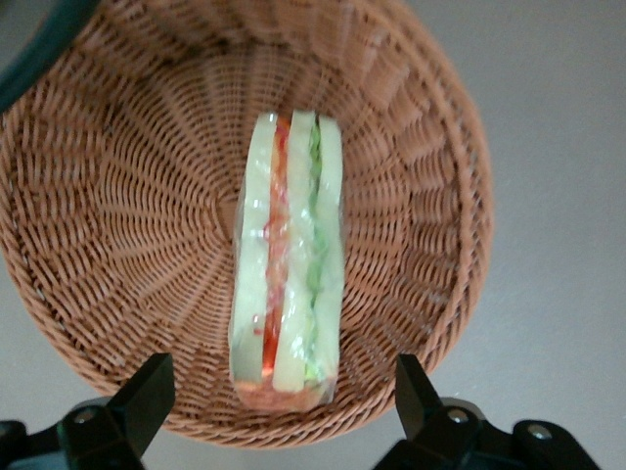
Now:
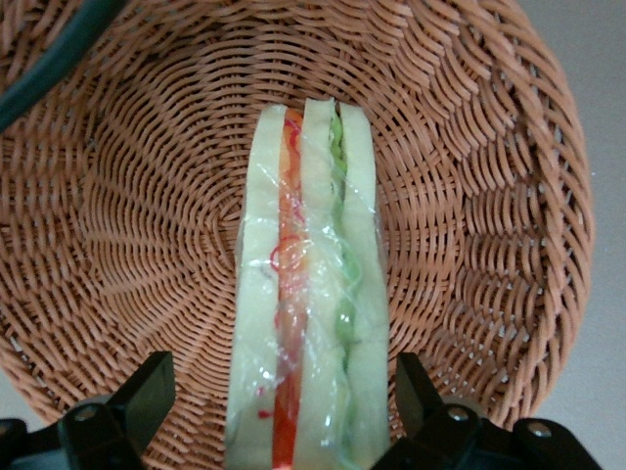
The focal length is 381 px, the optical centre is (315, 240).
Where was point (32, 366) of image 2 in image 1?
[54, 313]
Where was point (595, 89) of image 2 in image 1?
[512, 119]
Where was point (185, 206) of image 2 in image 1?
[189, 187]
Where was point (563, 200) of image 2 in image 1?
[474, 203]
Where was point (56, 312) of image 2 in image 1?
[73, 270]
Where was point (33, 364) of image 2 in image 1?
[55, 311]
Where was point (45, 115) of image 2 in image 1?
[74, 104]
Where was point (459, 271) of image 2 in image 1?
[404, 251]
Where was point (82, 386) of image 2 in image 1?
[94, 331]
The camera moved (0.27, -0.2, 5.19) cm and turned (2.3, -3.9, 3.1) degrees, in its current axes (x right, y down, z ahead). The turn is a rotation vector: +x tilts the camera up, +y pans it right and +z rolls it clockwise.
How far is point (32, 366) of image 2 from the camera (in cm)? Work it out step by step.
Match in image 1: (54, 313)
Lens distortion: small
Without the rotation = (54, 313) rotated by (-2.3, 3.9, -3.1) degrees = (93, 338)
Parallax in x = 93 − 32 = 61 px
Pixels from centre = 93 − 315 = -222 px
Depth = (focal length × move right − pixels from centre × move ahead) / parallax = (381 × 0.27 − (-222) × 5.19) / 61 = (102.87 − (-1152.18)) / 61 = 1255.05 / 61 = 20.6 cm
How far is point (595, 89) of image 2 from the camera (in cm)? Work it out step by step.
Match in image 1: (512, 119)
Lens distortion: small
Without the rotation = (512, 119) rotated by (-2.3, 3.9, -3.1) degrees = (537, 120)
Parallax in x = 537 − 595 = -58 px
Pixels from centre = 537 − 315 = 222 px
Depth = (focal length × move right − pixels from centre × move ahead) / parallax = (381 × 0.27 − 222 × 5.19) / (-58) = (102.87 − 1152.18) / (-58) = -1049.31 / (-58) = 18.1 cm
